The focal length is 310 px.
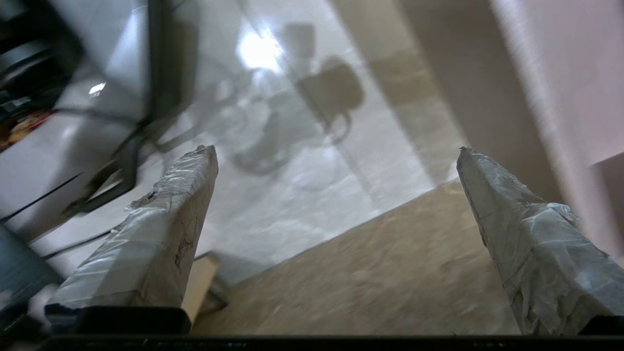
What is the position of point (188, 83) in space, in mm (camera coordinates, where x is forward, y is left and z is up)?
(541, 216, 157)

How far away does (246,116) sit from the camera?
1.838 ft

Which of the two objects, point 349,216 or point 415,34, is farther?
point 349,216

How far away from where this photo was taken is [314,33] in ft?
1.591

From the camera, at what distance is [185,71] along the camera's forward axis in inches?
21.02

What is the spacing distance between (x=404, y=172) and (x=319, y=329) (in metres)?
0.324

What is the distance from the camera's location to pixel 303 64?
0.507 meters

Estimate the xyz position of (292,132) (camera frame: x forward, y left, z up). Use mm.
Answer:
(568, 40, 76)

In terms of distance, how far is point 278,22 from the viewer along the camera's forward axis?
0.481m

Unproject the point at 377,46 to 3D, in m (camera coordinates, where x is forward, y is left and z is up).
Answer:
(0.486, -0.096, 0.198)

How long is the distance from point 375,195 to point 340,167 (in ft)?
0.304

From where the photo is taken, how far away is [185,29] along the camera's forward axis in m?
0.502

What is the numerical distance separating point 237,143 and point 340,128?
191 mm

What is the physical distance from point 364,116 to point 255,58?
0.205 m

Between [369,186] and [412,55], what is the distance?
0.244m

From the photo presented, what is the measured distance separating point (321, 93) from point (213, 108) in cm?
19.4

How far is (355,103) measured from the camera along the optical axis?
532mm

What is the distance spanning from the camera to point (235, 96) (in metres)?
0.545

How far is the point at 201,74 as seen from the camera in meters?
0.533
